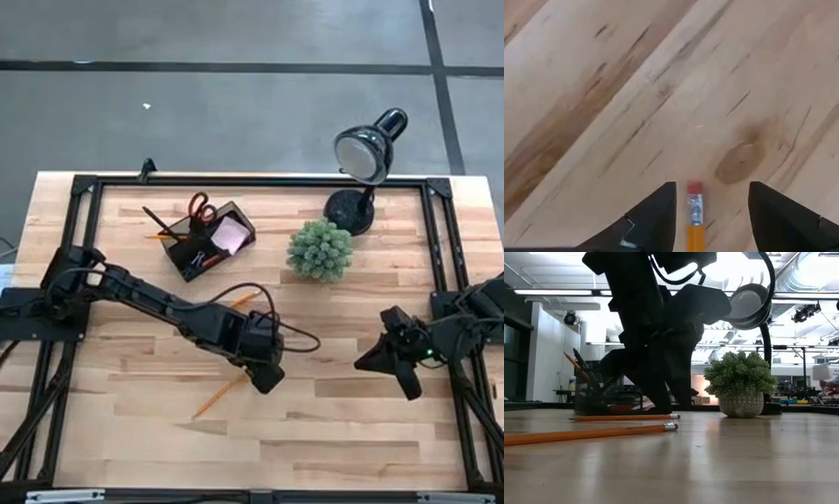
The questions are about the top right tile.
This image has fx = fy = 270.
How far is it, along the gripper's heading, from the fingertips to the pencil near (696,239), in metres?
About 0.009 m.

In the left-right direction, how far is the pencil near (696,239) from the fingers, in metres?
Left 0.009 m.

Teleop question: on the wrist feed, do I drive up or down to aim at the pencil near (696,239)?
Down.

